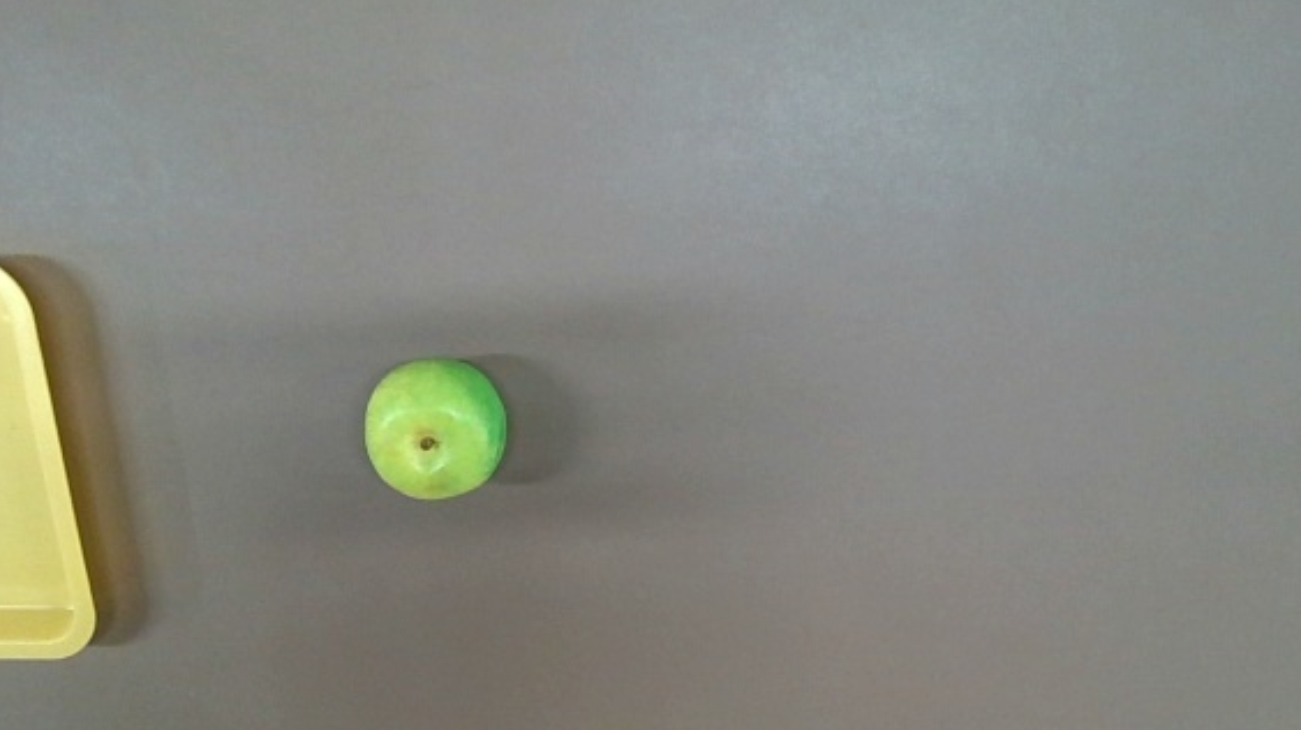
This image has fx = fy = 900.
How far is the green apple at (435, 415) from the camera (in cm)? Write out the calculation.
Physical span: about 7.9 cm
Endpoints: (435, 359), (435, 497)
Apparent span = 497 - 359 = 138 px
Distance = focal length * physical span / apparent span = 900 * 7.9 / 138 = 51.5 cm
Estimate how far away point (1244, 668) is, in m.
0.594
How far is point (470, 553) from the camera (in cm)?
59.2
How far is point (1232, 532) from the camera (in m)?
0.566
